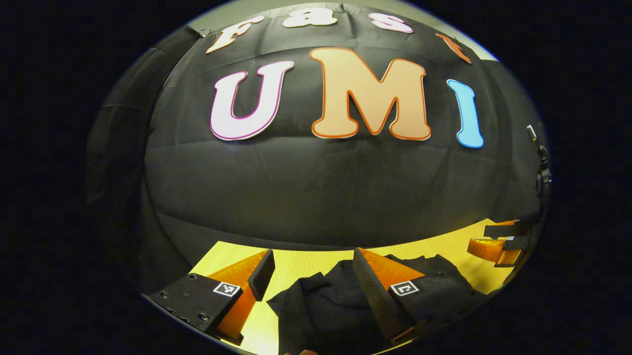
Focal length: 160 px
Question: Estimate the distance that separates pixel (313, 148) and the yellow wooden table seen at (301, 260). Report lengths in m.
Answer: About 0.307 m

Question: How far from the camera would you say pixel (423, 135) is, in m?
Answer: About 0.339 m

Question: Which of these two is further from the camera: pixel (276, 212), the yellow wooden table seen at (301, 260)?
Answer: Pixel (276, 212)

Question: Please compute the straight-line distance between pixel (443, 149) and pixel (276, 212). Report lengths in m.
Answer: About 0.521 m

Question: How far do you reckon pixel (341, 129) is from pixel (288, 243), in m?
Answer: About 0.380 m

